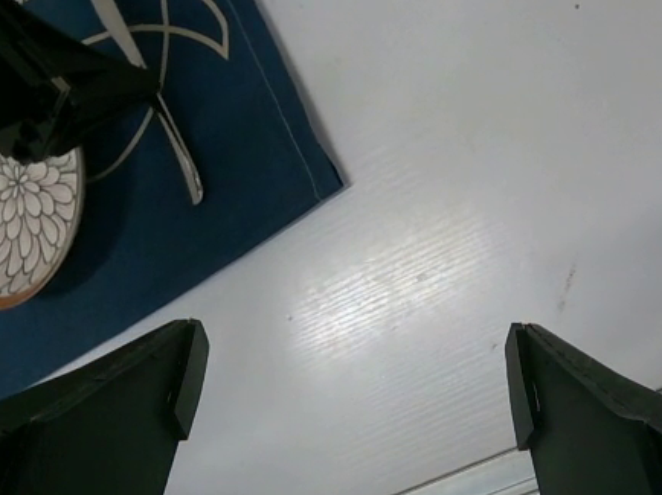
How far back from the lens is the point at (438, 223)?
37.0 cm
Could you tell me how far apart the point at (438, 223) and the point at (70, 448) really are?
30.0 cm
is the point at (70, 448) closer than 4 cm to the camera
no
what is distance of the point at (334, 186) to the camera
39.4 cm
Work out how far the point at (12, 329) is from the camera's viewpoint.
53.1 cm
